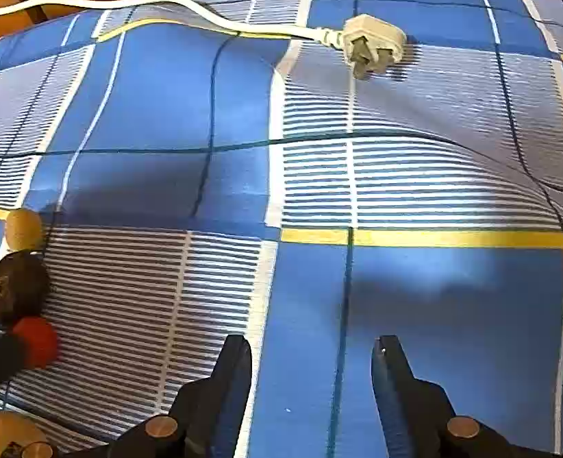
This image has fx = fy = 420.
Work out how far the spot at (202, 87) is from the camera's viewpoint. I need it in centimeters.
23.0 cm from the camera.
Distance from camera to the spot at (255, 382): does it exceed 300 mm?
no
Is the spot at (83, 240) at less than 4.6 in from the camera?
no
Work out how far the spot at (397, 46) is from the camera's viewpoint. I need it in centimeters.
The spot at (397, 46) sits about 21.5 cm away.
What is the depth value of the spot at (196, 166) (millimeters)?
Roughly 223 mm.
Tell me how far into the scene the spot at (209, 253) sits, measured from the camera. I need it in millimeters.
The depth is 197 mm.
